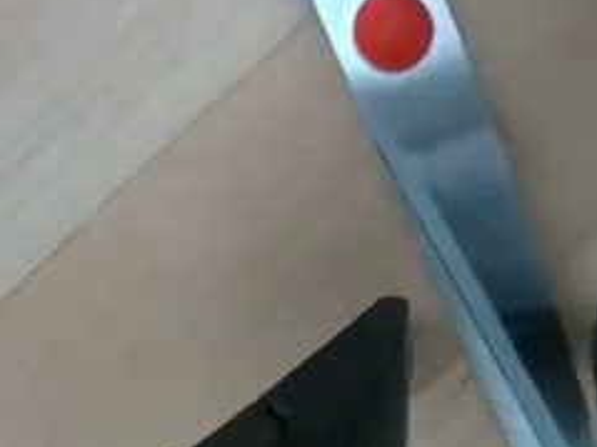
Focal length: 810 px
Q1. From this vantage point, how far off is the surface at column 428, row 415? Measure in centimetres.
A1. 10 centimetres.

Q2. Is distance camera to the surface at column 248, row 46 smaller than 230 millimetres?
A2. Yes.

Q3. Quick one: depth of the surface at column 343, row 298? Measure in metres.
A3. 0.10 metres.

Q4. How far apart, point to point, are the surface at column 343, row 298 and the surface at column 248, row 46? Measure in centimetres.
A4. 3 centimetres.

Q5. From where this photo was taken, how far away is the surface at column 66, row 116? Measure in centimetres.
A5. 11 centimetres.

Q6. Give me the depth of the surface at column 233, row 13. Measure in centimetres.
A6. 10 centimetres.

